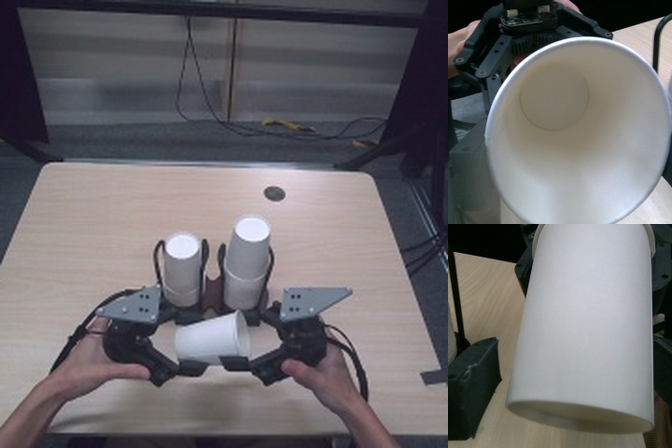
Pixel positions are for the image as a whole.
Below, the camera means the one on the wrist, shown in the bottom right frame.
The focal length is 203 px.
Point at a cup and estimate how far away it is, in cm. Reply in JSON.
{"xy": [587, 326], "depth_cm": 6.8}
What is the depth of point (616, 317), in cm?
7.1
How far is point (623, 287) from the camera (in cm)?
7.7
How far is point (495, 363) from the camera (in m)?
0.092
